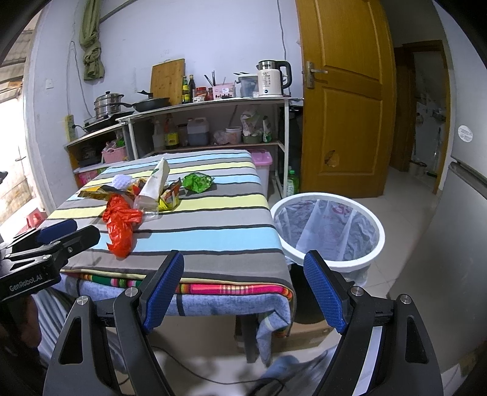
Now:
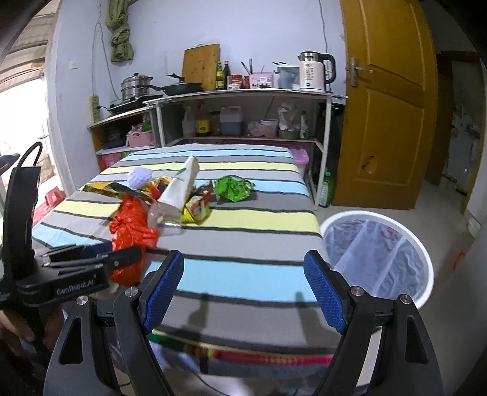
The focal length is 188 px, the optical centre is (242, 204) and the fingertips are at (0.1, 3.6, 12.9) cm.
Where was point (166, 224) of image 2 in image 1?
[146, 213]
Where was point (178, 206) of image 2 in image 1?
[155, 197]
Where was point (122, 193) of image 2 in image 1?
[110, 193]
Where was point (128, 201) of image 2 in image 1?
[115, 197]
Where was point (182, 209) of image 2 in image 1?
[158, 199]
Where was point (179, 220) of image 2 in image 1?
[156, 209]
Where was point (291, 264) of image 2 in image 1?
[242, 227]
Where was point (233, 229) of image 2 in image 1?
[198, 210]
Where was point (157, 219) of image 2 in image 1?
[140, 208]
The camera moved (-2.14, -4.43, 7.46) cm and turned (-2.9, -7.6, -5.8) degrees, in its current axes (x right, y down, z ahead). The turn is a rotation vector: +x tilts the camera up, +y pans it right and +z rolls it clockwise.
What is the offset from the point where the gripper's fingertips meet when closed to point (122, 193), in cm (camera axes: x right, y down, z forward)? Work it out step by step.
Same point in image 1: (110, 193)
Lens distortion: too large to triangulate
Depth ≈ 21.2 cm
Right of the camera ≈ -16.0 cm
Down from the camera ≈ -1.5 cm
From the fingertips = (right, down, depth) - fingertips = (-16.0, -1.5, 21.2) - (0.1, 3.6, 12.9) = (-16.1, -5.1, 8.3) cm
Would the fingertips close on that exact spot? no
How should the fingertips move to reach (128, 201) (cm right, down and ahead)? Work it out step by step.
Same point in image 1: (115, 197)
Lens distortion: too large to triangulate
Depth ≈ 21.4 cm
Right of the camera ≈ -15.0 cm
Down from the camera ≈ -0.4 cm
From the fingertips = (right, down, depth) - fingertips = (-15.0, -0.4, 21.4) - (0.1, 3.6, 12.9) = (-15.1, -4.0, 8.5) cm
Would the fingertips close on that exact spot? no
